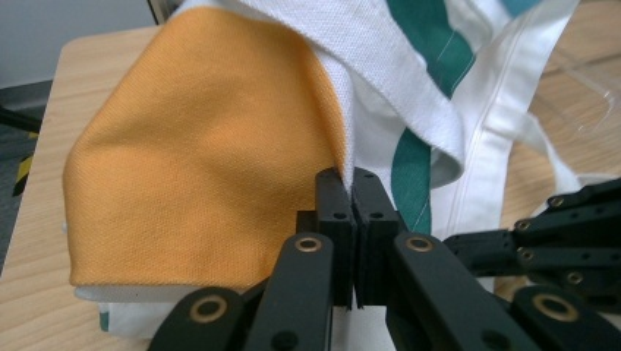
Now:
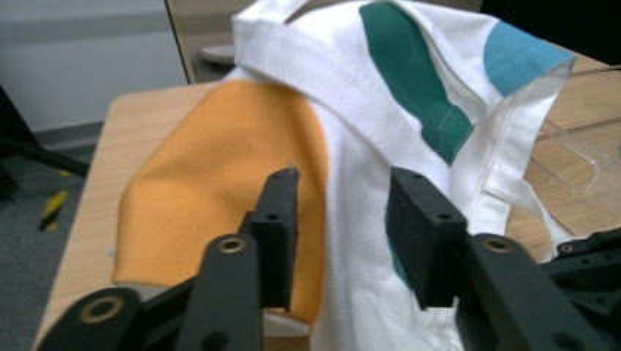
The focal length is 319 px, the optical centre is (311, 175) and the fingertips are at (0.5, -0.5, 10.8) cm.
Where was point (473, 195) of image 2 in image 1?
[473, 132]
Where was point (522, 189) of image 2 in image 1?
[525, 124]
